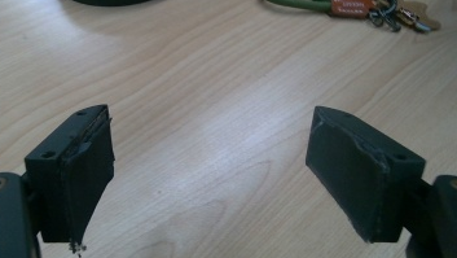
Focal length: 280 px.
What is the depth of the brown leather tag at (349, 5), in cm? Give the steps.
Real size ≈ 3.7 cm
Edges: (331, 5), (372, 7)
Size in the image = √((372 - 331)² + (7 - 5)²) = 41 px
Distance = focal length × real size / size in the image = 280 × 3.7 / 41 = 25.3 cm
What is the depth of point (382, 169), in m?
0.072
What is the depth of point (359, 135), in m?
0.082
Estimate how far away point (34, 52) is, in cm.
22.2
